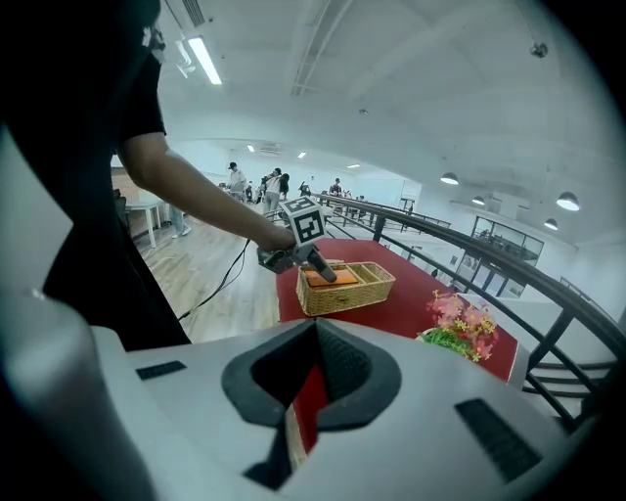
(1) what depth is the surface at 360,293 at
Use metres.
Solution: 0.41 meters
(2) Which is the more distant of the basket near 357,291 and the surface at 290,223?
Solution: the basket near 357,291
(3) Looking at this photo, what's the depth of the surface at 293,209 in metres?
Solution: 0.27 meters
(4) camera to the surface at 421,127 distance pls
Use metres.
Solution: 2.99 meters
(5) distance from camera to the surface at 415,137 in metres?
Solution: 3.25 meters
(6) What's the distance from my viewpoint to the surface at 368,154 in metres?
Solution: 3.66 meters
